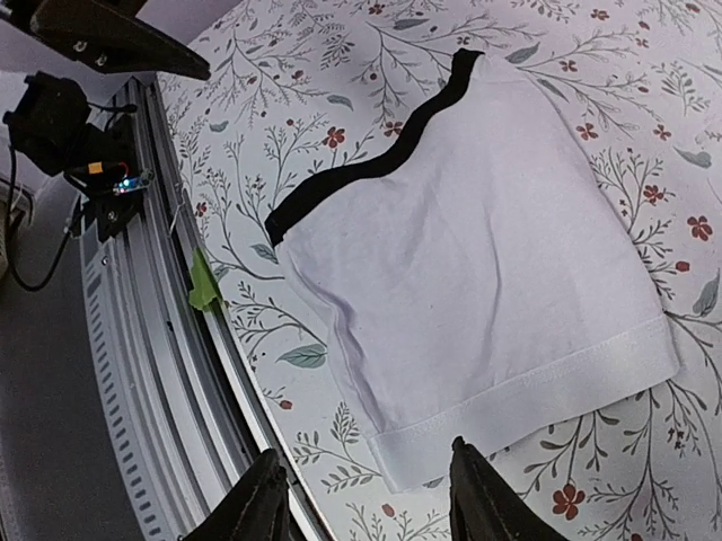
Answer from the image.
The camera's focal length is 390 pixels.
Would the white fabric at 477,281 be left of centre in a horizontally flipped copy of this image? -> Yes
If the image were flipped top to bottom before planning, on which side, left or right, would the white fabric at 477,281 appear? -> Right
